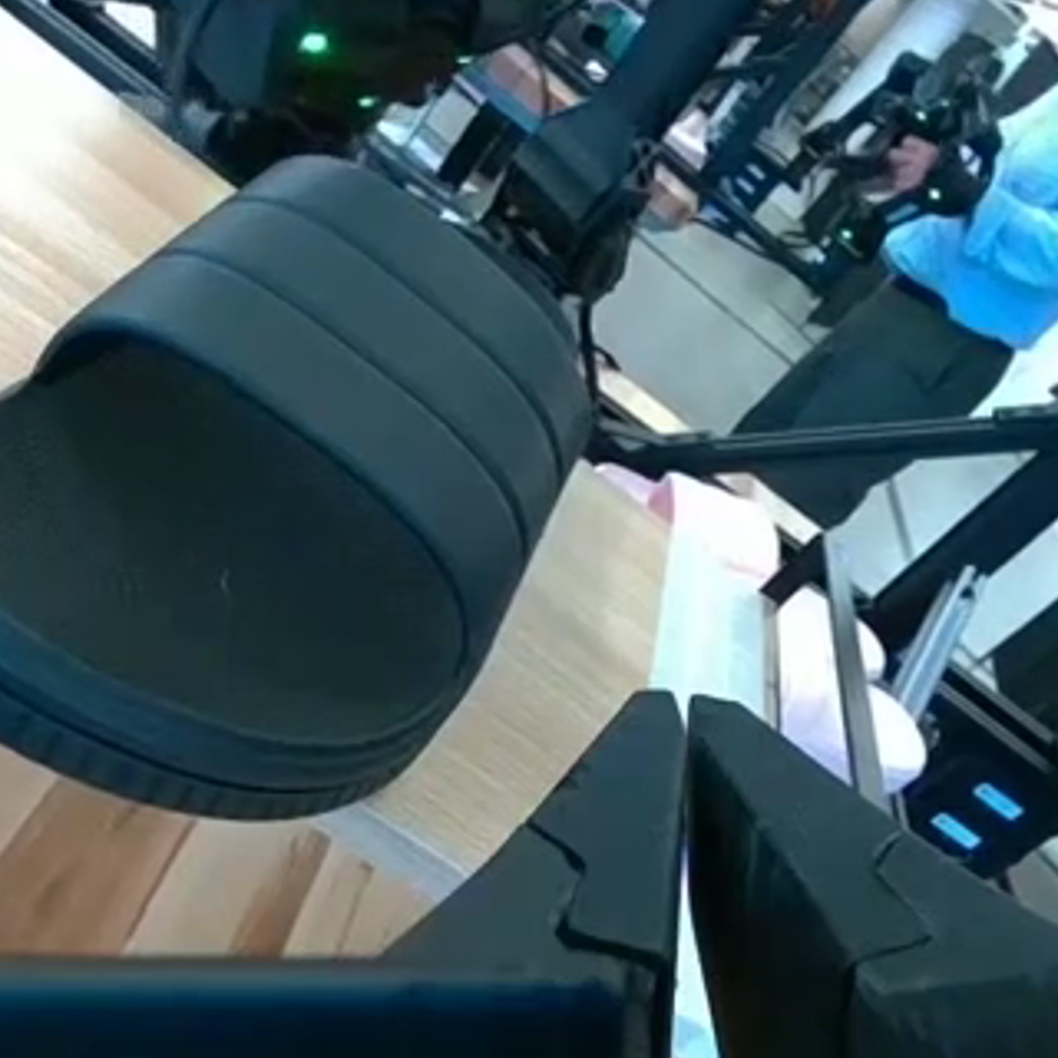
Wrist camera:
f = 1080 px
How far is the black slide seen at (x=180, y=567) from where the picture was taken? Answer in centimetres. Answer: Maybe 17.2cm.
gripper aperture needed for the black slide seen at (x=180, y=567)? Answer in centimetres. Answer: I'd estimate 9.0cm.
